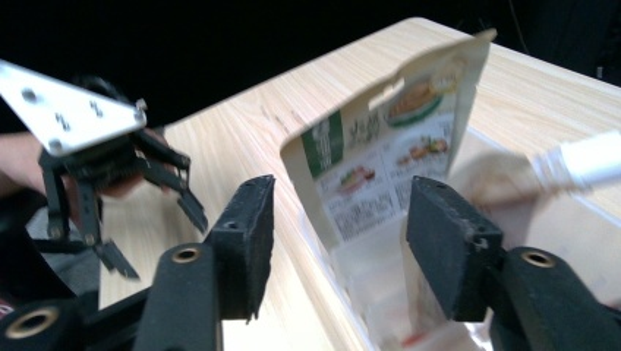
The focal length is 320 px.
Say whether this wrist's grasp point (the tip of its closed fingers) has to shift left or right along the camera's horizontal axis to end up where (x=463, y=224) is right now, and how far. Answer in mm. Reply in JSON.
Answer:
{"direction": "right", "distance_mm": 26}

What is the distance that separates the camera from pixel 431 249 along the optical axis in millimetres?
86

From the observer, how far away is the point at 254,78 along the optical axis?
3.252ft

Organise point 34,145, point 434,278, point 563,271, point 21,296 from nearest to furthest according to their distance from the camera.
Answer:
point 563,271 → point 434,278 → point 34,145 → point 21,296

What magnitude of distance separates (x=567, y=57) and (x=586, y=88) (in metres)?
0.98

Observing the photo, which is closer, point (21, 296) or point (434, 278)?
point (434, 278)

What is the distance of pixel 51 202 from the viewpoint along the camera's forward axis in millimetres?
246

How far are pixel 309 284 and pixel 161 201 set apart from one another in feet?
0.75

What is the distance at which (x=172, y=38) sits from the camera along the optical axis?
85.3 cm

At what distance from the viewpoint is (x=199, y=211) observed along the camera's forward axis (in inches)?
11.24

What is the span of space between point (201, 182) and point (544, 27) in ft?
4.24

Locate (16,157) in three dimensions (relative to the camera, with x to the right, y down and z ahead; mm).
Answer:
(-284, -18, 306)

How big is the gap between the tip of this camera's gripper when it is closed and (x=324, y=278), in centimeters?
18.8

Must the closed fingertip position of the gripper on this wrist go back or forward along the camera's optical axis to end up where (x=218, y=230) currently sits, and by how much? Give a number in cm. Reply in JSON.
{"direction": "back", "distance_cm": 4.4}

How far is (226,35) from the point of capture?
0.89m

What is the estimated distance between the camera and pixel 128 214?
1.297ft

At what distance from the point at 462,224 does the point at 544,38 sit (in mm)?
1406

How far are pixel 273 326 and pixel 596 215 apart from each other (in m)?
0.24

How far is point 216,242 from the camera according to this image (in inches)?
2.71

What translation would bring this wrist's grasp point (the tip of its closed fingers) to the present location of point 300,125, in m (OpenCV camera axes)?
(-0.022, -0.076, 0.328)

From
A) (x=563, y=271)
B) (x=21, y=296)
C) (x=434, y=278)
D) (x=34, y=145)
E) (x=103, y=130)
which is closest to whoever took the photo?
(x=563, y=271)

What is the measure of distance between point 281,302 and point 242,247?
8.92 inches

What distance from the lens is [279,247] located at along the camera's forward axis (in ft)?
1.03

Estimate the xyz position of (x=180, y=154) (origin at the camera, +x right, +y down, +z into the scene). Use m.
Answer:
(-0.120, -0.019, 0.294)

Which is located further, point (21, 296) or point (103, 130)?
point (21, 296)

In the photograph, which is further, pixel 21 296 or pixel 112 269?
pixel 21 296

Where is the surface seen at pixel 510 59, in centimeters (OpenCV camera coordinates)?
(28.1, -16.4, 44.4)
